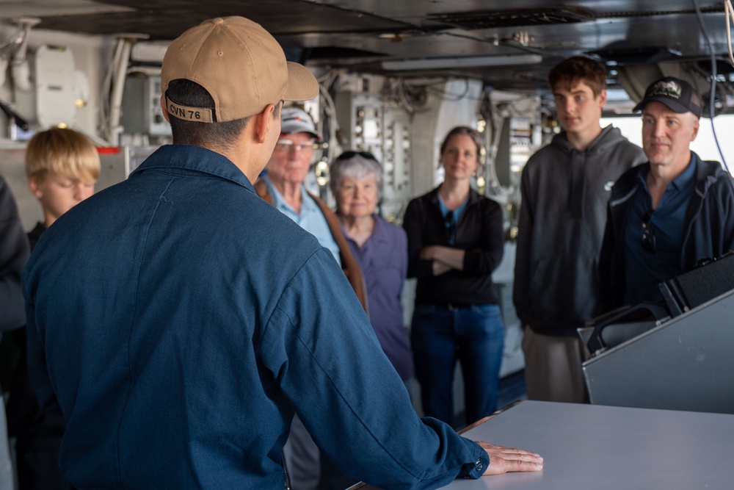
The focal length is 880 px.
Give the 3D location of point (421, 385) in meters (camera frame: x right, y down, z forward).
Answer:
(0.23, 0.60, 3.74)

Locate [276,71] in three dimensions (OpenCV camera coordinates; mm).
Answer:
(-135, -257, 1301)

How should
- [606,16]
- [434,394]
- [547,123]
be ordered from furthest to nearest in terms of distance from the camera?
1. [547,123]
2. [434,394]
3. [606,16]

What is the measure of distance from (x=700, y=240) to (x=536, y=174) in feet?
3.11

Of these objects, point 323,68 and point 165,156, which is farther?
point 323,68

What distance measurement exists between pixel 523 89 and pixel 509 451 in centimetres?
537

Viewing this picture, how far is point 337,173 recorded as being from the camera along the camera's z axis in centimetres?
330

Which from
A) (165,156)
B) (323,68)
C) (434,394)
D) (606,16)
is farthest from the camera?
(323,68)

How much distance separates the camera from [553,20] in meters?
3.05

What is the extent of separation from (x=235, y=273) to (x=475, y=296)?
254 centimetres

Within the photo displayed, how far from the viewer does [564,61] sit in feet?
10.3

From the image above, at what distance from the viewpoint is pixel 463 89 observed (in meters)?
5.87

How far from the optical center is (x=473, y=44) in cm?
403

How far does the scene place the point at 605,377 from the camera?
2016mm

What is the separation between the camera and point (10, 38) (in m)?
3.36

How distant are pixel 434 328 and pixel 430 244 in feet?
1.17

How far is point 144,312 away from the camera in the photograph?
3.95 feet

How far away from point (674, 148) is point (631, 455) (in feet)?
4.06

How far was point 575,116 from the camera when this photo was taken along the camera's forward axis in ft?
10.1

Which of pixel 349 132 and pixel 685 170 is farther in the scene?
pixel 349 132

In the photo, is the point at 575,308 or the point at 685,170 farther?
the point at 575,308

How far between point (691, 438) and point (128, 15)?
2.47 m

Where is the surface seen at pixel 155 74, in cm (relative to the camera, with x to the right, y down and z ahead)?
(-97, -78, 400)
